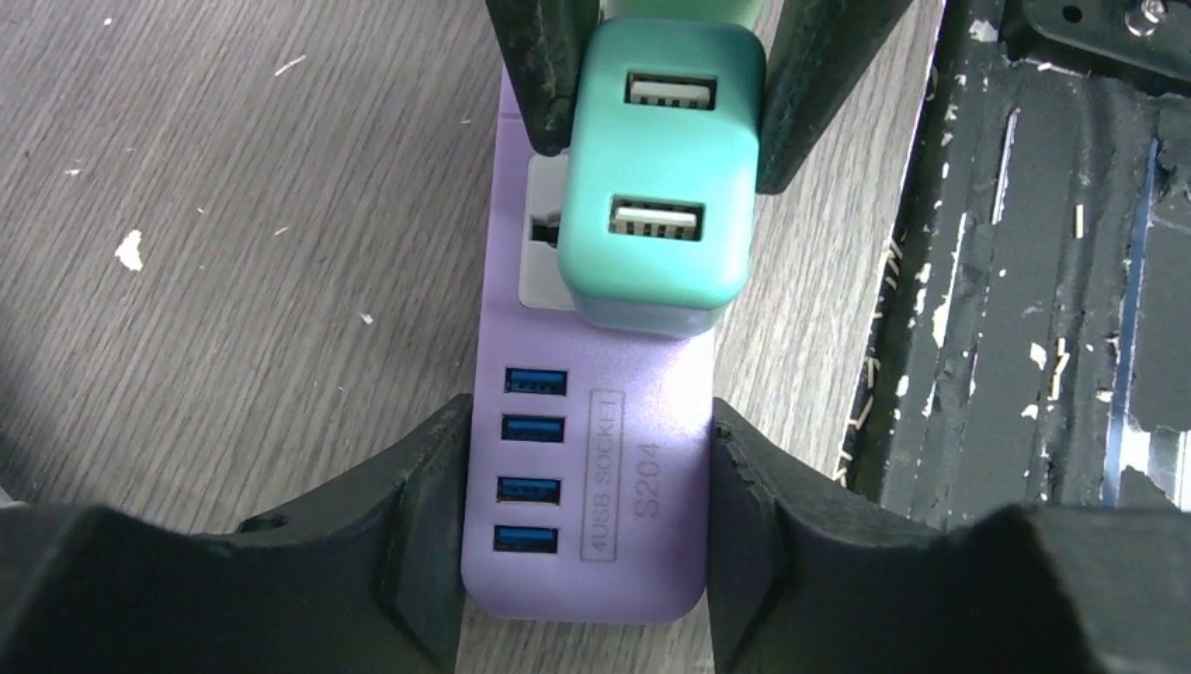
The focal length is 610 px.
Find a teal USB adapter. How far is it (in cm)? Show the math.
Pixel: (655, 230)
Opposite edges: (569, 169), (755, 184)
Size in pixels = √((755 − 569)² + (184 − 169)²) = 187 px
True size ≈ 2.5 cm
Depth = focal length × true size / size in pixels = 610 × 2.5 / 187 = 8.2 cm
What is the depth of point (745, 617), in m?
0.095
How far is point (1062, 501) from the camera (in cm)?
15.8
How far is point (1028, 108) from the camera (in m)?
0.182
